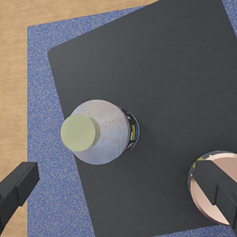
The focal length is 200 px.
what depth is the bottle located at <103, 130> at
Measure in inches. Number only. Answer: 6.7
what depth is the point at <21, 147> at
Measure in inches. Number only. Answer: 41.6
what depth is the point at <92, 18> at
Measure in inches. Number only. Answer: 12.5
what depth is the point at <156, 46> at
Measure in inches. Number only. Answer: 11.5
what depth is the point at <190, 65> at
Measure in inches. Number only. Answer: 11.0
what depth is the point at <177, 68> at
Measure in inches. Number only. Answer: 11.2
